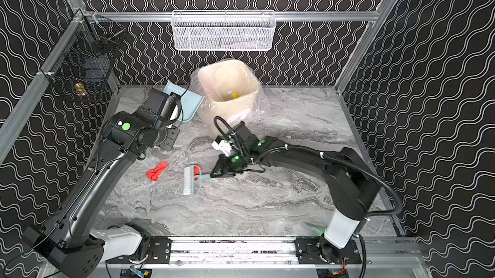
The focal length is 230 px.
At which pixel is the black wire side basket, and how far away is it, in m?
(84, 66), 0.932 m
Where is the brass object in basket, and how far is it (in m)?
(80, 88), 0.832 m
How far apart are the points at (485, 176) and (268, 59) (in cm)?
81.6
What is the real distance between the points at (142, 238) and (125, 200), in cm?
25.4
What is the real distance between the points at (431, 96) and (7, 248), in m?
1.275
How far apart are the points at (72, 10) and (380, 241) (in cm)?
139.5
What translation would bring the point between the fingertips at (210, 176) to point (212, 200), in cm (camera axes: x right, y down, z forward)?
0.4, 9.7, 3.4
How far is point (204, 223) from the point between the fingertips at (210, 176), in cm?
16.3
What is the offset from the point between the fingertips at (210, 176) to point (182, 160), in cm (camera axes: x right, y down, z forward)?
-12.0, -2.9, 13.9
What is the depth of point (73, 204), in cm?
39.5
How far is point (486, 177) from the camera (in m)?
0.564
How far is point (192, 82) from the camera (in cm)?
90.8
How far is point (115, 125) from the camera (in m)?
0.447
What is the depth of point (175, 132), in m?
0.624
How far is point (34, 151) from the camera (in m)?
0.705
